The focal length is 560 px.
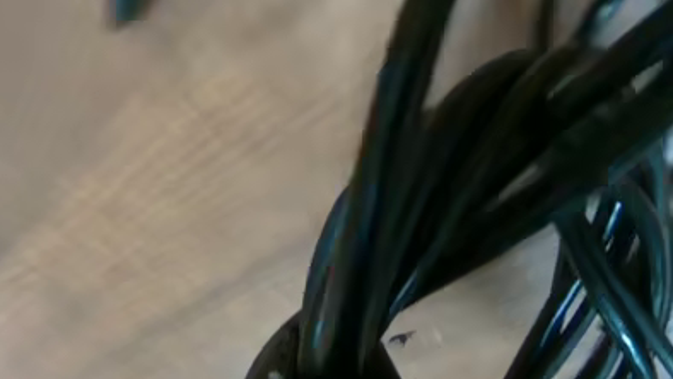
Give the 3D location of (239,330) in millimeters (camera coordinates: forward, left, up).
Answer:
(250, 43, -63)

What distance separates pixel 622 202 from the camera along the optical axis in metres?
0.114

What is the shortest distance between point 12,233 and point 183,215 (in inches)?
4.46

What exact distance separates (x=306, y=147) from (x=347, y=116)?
2.0cm

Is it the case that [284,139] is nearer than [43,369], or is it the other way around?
[284,139]

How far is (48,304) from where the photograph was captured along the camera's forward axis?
29.9 centimetres

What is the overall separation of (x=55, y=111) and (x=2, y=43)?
0.107 feet

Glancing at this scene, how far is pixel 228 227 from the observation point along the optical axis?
0.221 meters

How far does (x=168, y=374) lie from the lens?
11.43 inches

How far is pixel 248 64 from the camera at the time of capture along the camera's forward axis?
7.11 inches

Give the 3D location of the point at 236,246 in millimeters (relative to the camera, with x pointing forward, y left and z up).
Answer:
(225, 40, -23)

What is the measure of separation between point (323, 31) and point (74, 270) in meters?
0.188

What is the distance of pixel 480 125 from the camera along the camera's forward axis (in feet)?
0.316

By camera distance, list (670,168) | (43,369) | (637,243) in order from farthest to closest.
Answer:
(43,369) → (670,168) → (637,243)

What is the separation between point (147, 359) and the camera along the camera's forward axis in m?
0.290

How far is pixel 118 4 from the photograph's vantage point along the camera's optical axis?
7.35 inches

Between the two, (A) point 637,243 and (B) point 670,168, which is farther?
(B) point 670,168
